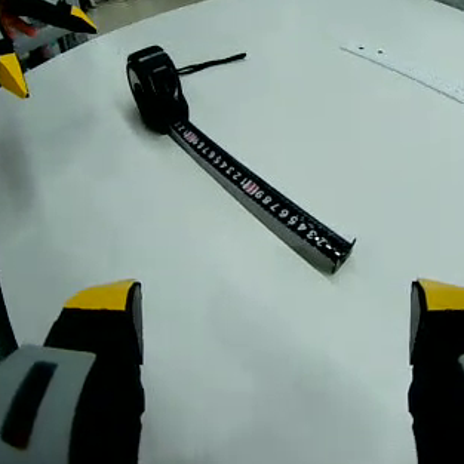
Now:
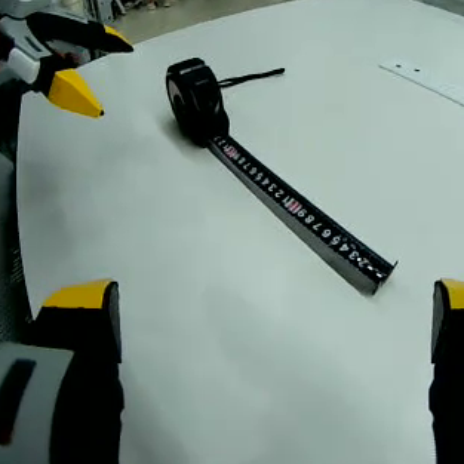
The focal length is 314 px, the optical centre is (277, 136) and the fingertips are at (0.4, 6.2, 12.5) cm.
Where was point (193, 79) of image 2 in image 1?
[151, 66]
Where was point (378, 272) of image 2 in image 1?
[337, 250]
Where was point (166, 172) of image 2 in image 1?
[129, 160]
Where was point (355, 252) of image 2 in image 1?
[312, 231]
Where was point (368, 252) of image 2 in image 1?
[326, 231]
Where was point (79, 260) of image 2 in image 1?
[52, 255]
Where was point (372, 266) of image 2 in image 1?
[330, 245]
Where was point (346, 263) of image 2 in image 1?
[304, 242]
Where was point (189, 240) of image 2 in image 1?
[151, 226]
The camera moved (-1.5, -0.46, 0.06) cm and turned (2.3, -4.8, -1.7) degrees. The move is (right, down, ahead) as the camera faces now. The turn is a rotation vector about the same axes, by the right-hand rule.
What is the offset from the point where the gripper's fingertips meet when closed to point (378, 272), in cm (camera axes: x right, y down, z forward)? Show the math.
Match in image 1: (337, 250)
Lens distortion: too large to triangulate
Depth by eye ≈ 21.1 cm
Right of the camera ≈ 7.6 cm
Down from the camera ≈ 10.2 cm
From the fingertips = (right, down, depth) - fingertips = (7.6, 10.2, 21.1) - (0.4, 6.2, 12.5) = (7.2, 4.0, 8.6) cm
Is that point where the fingertips would close? no
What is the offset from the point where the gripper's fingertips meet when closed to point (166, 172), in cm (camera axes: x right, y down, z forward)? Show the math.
Match in image 1: (129, 160)
Lens distortion: too large to triangulate
Depth by eye ≈ 32.0 cm
Right of the camera ≈ -11.8 cm
Down from the camera ≈ 3.9 cm
From the fingertips = (right, down, depth) - fingertips = (-11.8, 3.9, 32.0) - (0.4, 6.2, 12.5) = (-12.2, -2.3, 19.5) cm
Is that point where the fingertips would close? no
